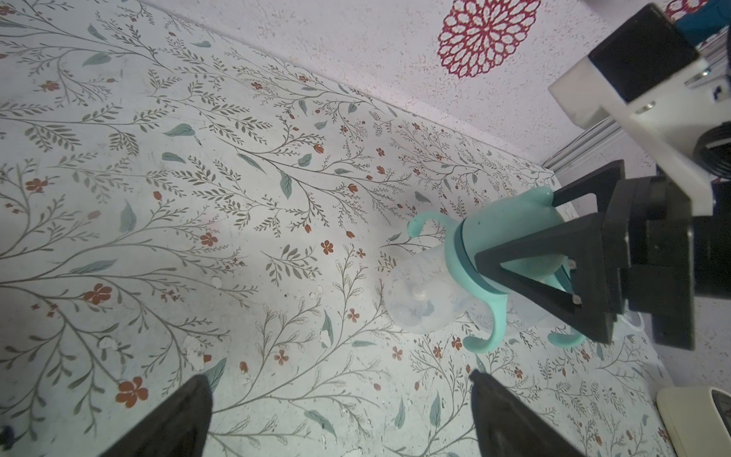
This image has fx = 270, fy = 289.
what is distance of point [163, 171] to the camera
[a] 466mm
[b] 264mm

b

Please report the distance between the lens and the baby bottle @ [425, 295].
[a] 277mm
[b] 913mm
[c] 503mm

a

Compared with point [312, 23], is point [671, 378] farther from the camera?
[a] Yes
[b] No

a

Guess how far point [201, 146] is from the lens.
[a] 82mm
[b] 43mm
[c] 156mm
[d] 298mm

d

